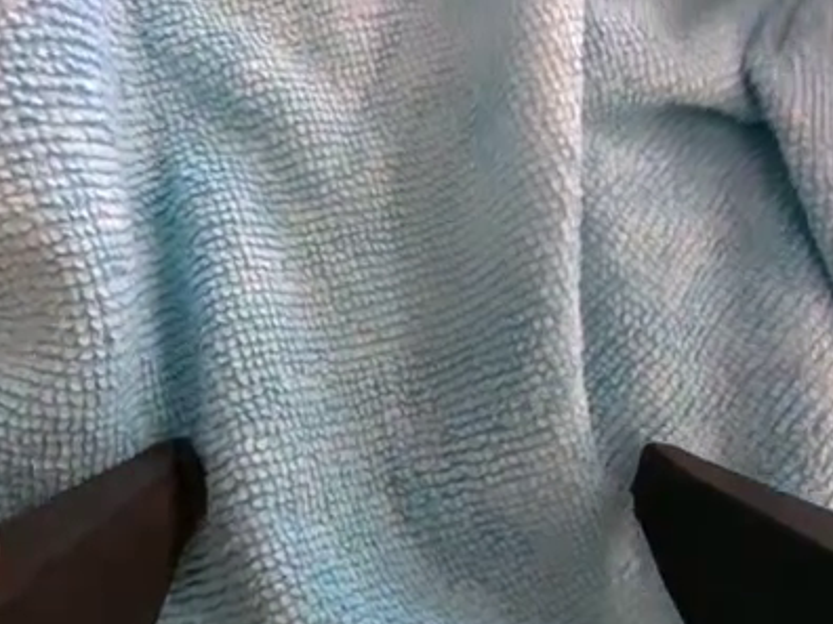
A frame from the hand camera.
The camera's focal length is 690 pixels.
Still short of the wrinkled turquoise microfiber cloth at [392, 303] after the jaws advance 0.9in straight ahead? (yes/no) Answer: no
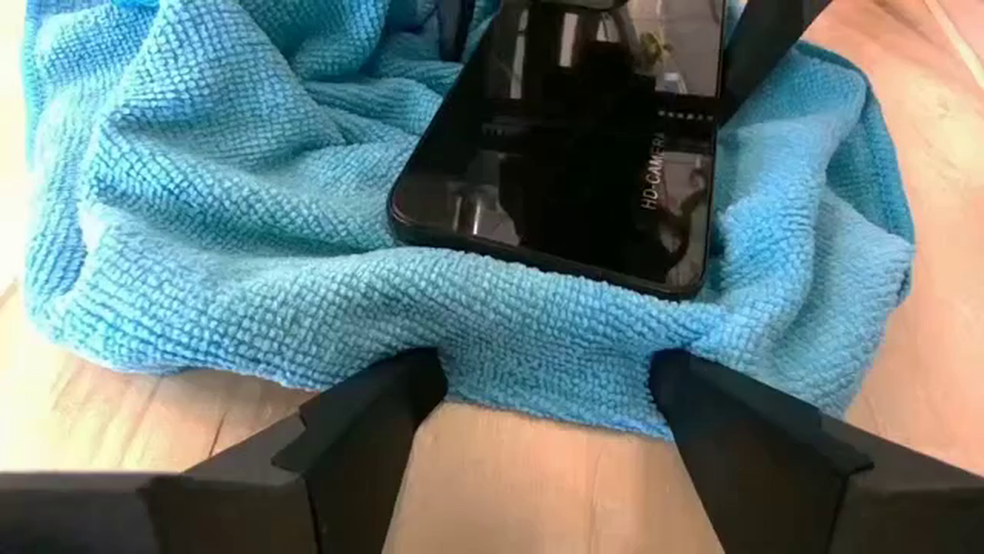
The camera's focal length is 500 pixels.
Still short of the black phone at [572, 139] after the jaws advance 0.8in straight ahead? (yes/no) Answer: yes
